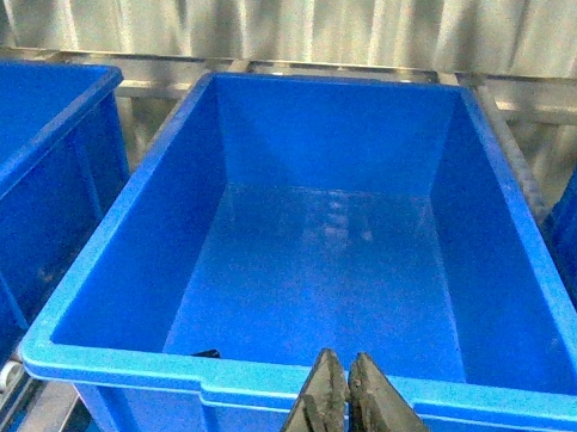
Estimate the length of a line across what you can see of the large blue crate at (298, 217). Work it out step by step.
True size ≈ 35.7 cm
Opposite edges: (73, 265), (567, 295)
Size in the image = √((567 − 73)² + (295 − 265)²) = 495 px
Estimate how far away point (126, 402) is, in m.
0.333
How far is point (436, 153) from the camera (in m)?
0.698
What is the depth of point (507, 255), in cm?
41.3
